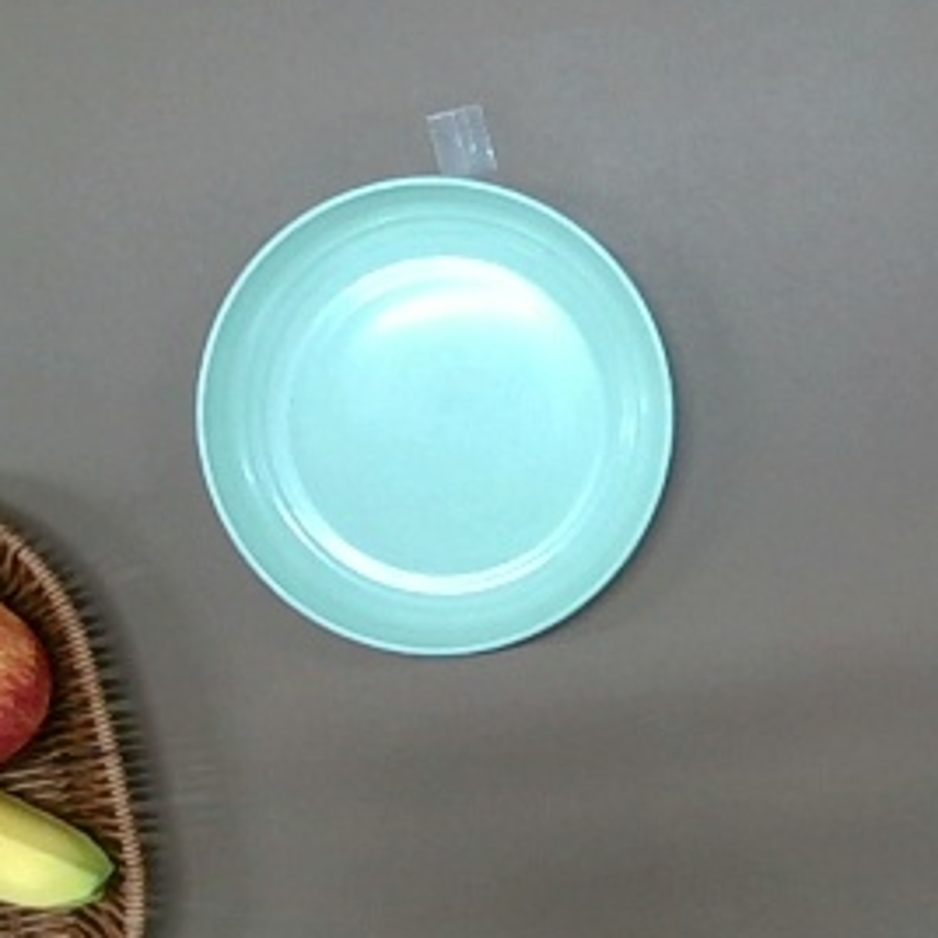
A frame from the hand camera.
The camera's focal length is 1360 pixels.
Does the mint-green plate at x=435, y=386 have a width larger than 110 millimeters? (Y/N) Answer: Y
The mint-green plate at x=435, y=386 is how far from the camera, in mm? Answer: 579 millimeters
